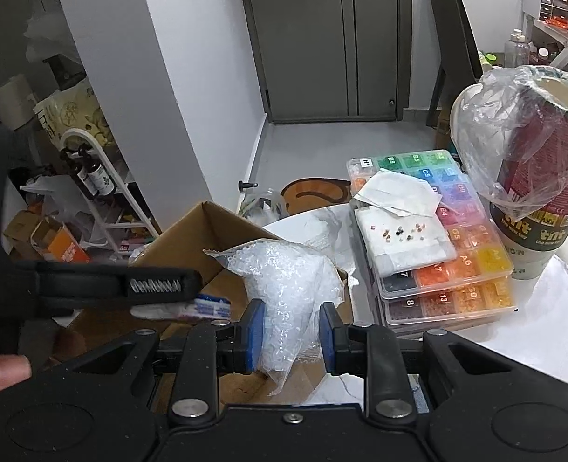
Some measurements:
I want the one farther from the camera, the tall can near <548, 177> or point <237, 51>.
Point <237, 51>
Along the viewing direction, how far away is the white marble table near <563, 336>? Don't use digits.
Twenty-six centimetres
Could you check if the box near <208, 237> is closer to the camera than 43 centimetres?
Yes
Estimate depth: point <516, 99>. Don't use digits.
Twenty-two centimetres
